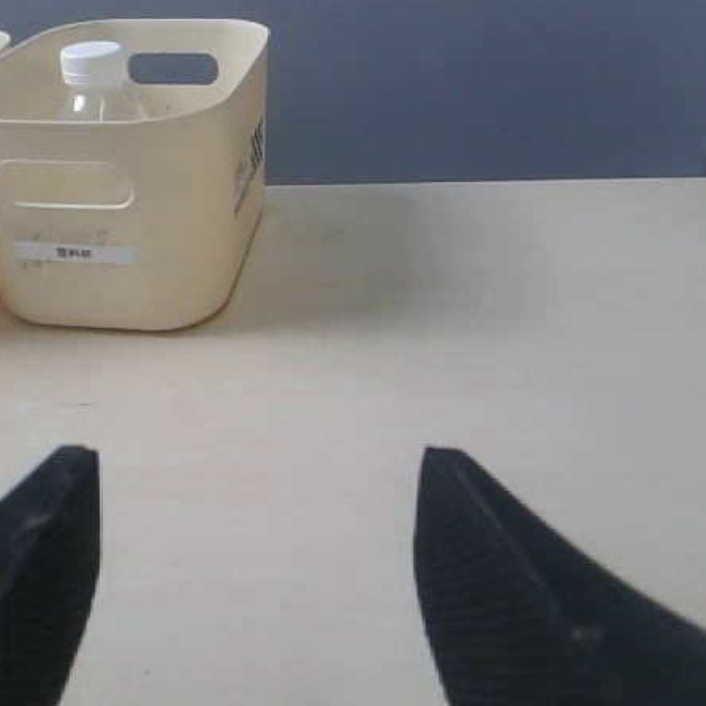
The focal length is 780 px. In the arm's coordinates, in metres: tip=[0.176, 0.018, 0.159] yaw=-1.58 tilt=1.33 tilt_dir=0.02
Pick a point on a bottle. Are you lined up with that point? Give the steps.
Bottle: pixel (94, 65)
Going straight down, the gripper lands: below the image
Offset right in the image ≈ -0.105 m
Offset up in the image ≈ 0.388 m
Image right, in the arm's axes = (cos(yaw), sin(yaw)) = (cos(-1.58), sin(-1.58)) = (-0.009, -1.000)
Image up, in the arm's axes = (-sin(yaw), cos(yaw)) = (1.000, -0.009)
Move = offset right × image right + offset up × image up = -0.105 × (-0.009, -1.000) + 0.388 × (1.000, -0.009) = (0.389, 0.102) m
Goal = tip + move = (0.176, 0.018) + (0.389, 0.102) = (0.565, 0.120) m
Distance to move = √(0.389² + 0.102²) = 0.402 m
Lined up (within 0.02 m)? 0.402 ≥ 0.02, so no
